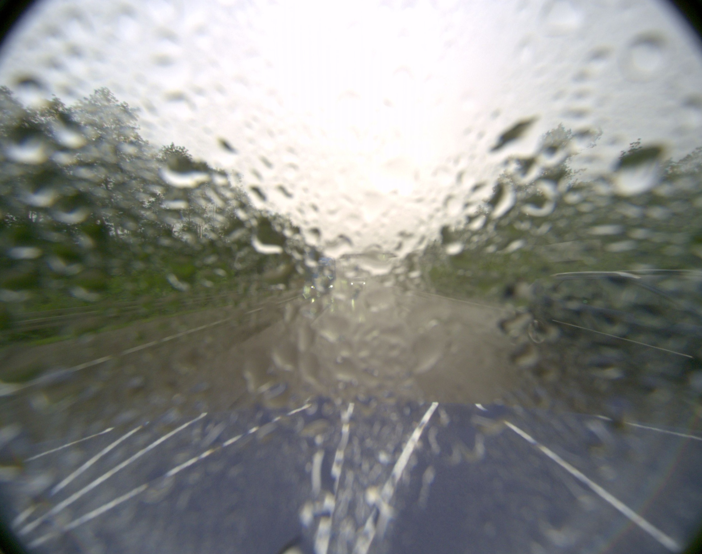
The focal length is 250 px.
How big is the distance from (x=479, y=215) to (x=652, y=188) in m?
43.3

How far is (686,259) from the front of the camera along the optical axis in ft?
17.3

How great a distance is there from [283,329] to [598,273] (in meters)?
11.3

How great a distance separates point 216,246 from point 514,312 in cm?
4353

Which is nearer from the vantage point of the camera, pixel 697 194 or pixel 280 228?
pixel 697 194

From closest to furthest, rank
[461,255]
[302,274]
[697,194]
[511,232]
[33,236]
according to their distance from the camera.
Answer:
1. [697,194]
2. [33,236]
3. [511,232]
4. [302,274]
5. [461,255]

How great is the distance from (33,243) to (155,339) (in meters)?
41.3

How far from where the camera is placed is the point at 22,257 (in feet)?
100

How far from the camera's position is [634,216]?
24703 mm

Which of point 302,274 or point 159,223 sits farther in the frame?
point 302,274

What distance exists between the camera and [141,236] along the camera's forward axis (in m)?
35.6

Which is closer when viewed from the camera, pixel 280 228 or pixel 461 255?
pixel 280 228

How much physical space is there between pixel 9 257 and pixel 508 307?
5328 cm

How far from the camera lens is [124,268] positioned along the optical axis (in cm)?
3419

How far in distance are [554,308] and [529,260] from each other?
11.0 meters

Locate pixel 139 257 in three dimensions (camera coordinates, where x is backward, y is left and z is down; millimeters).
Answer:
(-34442, 29686, -3100)

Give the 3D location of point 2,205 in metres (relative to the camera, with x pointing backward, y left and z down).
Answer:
(-27.88, 39.56, -8.40)

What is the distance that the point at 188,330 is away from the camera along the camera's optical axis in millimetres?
8792

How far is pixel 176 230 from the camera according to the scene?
40.9m

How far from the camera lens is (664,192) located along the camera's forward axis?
80.1 ft

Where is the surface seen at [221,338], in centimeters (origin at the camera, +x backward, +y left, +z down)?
(-736, 391, 176)

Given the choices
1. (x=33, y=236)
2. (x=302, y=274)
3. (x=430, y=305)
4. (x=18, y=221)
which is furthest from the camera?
(x=302, y=274)

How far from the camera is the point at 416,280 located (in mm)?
27728
